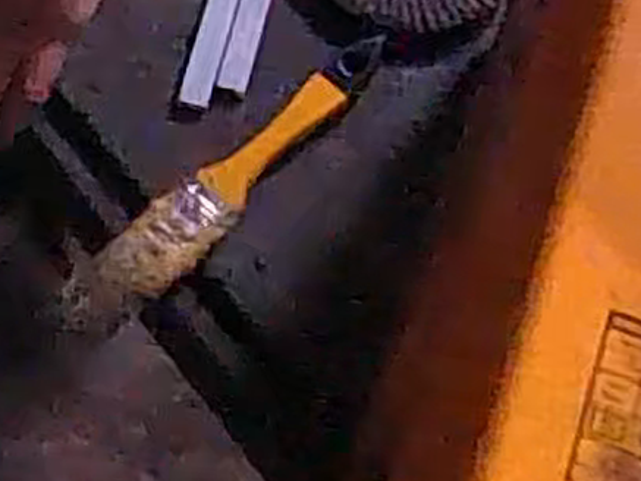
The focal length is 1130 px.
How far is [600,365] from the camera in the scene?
24.1 centimetres

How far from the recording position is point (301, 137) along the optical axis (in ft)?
1.477

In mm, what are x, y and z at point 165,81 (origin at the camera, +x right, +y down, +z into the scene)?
(-63, -65, 457)

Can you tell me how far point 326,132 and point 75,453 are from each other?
319 mm

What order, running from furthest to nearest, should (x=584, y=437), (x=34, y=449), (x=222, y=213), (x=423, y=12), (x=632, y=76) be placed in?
(x=34, y=449), (x=423, y=12), (x=222, y=213), (x=632, y=76), (x=584, y=437)

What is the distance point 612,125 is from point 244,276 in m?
0.195

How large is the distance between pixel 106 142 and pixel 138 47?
0.151 feet

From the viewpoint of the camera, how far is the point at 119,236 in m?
0.418

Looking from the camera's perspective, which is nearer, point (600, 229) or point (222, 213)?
point (600, 229)

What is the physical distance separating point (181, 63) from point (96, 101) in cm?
3.9

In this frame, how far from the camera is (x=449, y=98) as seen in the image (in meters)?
0.468

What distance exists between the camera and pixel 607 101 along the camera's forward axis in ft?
0.871

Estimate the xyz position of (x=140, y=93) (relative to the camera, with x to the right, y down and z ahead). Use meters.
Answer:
(-0.073, -0.060, 0.454)

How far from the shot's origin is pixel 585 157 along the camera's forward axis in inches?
10.19

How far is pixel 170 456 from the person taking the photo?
27.10 inches

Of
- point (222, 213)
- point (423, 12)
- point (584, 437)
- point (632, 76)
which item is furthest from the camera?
point (423, 12)

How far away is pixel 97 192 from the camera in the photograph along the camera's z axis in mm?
436

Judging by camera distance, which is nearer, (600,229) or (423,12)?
(600,229)

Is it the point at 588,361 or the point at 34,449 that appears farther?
the point at 34,449

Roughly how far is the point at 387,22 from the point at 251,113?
7.2 cm

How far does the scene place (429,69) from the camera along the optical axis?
18.45 inches

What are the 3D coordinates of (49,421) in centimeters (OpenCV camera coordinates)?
(-16.3, 11.0, 68.0)

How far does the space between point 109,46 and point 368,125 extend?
11.1 centimetres
